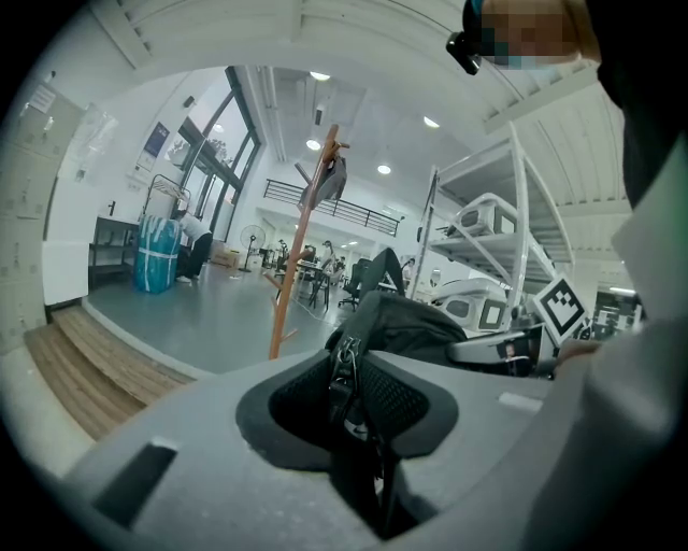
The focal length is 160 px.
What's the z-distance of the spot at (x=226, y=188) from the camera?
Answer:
3.711 m
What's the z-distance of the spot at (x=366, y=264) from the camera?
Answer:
3.337 m
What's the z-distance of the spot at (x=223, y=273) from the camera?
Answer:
3.335 m
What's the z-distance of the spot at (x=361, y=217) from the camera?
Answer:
6.144 m
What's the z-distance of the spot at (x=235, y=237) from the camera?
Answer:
4.652 m
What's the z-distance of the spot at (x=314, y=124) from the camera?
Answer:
3.941 m
